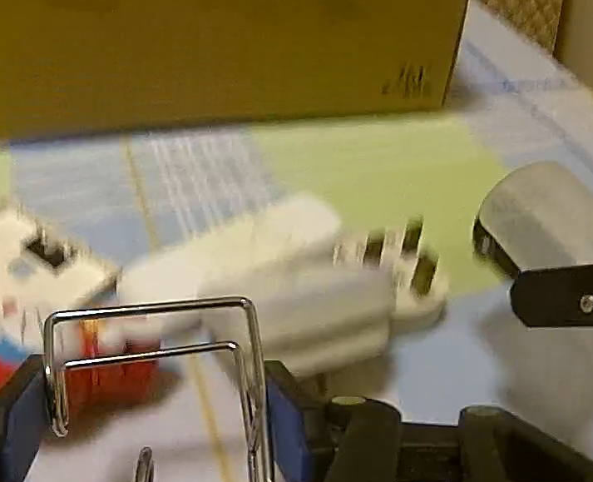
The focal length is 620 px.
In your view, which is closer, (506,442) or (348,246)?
(506,442)

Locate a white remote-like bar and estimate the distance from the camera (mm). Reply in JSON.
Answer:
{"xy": [230, 250], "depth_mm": 278}

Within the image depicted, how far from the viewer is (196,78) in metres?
0.347

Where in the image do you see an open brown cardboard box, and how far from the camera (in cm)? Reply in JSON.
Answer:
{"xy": [180, 0], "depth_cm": 30.9}

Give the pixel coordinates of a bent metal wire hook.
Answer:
[153,314]

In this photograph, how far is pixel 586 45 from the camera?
0.979 meters

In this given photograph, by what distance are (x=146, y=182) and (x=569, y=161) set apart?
282mm

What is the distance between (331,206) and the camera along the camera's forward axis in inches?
13.24

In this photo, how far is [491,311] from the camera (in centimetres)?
29.2

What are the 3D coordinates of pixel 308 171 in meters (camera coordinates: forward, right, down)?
(0.357, 0.007, -0.040)

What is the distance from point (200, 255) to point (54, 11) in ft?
0.499

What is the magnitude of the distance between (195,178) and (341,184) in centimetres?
8.2

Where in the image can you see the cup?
(555, 216)

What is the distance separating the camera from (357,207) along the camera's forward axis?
0.339 meters

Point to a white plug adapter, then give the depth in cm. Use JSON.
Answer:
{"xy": [417, 292], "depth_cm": 26.3}

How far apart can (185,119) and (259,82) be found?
0.051m

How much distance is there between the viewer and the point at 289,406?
4.74 inches

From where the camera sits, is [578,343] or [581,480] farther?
[578,343]

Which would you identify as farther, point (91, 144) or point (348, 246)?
point (91, 144)

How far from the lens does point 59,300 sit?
0.262 m

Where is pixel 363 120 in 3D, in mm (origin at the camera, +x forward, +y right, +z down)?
(402, 45, -78)

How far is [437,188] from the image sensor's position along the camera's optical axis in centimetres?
36.0
